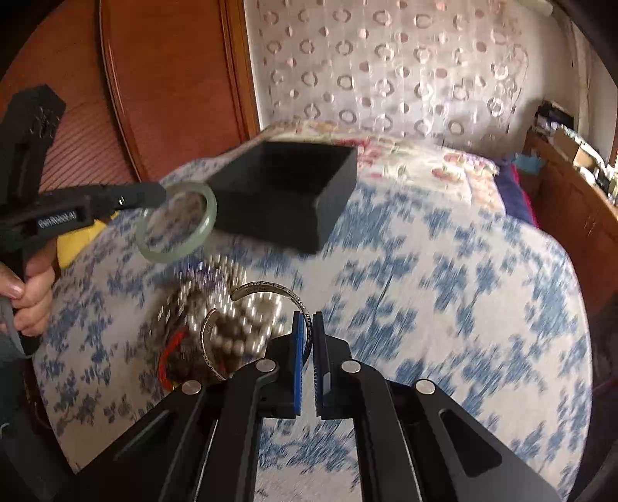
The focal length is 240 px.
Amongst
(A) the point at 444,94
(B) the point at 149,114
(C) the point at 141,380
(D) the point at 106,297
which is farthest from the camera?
(A) the point at 444,94

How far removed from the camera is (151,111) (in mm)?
675

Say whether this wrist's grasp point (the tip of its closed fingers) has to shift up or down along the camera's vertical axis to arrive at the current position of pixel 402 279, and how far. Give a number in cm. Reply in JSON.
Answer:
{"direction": "up", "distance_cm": 2.1}

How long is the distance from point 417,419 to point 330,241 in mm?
180

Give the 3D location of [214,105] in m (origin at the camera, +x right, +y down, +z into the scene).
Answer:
(-0.490, -0.816, 0.984)

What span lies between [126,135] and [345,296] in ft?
3.215

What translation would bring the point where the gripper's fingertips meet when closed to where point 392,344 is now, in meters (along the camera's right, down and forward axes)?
(0.057, 0.021, 0.020)

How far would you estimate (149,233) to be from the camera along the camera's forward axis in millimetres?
263

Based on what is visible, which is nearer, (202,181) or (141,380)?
(141,380)

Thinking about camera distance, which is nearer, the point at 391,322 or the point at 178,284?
the point at 391,322

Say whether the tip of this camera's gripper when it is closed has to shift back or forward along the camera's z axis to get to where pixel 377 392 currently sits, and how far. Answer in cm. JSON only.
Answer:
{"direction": "back", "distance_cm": 6.6}

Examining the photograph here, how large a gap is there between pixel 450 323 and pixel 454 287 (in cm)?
3.7

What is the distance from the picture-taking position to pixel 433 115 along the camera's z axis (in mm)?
1473

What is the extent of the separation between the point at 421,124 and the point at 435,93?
31.7 cm

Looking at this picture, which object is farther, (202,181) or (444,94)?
(444,94)

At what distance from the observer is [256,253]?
0.720 ft

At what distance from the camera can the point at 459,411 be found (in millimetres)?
51

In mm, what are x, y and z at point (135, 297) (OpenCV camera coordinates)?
(-174, 38, 193)

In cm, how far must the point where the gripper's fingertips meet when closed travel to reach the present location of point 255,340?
4.2

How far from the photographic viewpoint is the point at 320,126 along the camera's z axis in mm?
1279

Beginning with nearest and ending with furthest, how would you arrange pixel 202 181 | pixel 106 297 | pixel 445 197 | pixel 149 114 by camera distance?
pixel 106 297
pixel 445 197
pixel 202 181
pixel 149 114

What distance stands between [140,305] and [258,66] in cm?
240.9

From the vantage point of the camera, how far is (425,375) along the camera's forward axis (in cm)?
13.0

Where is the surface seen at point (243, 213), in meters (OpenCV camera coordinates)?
(-0.059, -0.043, 0.210)

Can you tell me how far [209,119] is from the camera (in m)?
0.997

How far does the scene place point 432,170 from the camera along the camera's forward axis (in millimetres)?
901

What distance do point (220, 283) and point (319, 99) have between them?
7.075 ft
